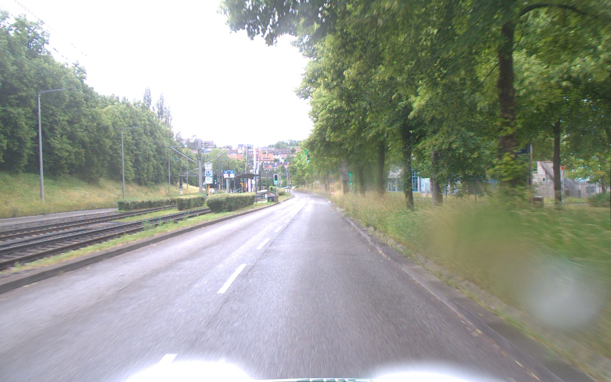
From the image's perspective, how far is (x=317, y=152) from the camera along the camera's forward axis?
126 ft

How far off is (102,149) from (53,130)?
14.7 m

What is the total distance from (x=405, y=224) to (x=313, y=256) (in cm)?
243

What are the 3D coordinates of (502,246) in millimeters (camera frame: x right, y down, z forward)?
(2447, 715, 6568)

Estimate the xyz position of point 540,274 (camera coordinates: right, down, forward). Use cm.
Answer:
(241, 87, 540)

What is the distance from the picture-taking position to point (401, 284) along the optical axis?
884 cm

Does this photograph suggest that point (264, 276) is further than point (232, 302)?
Yes

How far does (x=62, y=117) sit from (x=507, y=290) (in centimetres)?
6293

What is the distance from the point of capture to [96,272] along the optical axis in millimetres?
9946

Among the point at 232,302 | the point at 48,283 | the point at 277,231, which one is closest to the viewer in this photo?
the point at 232,302

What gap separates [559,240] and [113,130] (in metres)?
76.6

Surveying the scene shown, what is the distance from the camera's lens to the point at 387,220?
16.6m

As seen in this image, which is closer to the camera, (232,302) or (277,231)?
(232,302)

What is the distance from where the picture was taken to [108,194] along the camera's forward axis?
7308cm

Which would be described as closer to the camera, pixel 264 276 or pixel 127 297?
pixel 127 297

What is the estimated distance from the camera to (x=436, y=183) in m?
20.2

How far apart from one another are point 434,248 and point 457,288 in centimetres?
232

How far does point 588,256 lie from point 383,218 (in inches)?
472

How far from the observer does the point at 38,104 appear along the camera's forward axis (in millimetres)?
56928

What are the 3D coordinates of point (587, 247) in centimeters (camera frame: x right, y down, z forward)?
(270, 55, 500)

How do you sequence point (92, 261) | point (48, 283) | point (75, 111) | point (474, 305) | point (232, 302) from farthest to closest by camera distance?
1. point (75, 111)
2. point (92, 261)
3. point (48, 283)
4. point (232, 302)
5. point (474, 305)

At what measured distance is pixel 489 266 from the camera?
692cm

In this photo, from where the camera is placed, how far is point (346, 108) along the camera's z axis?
66.4 ft
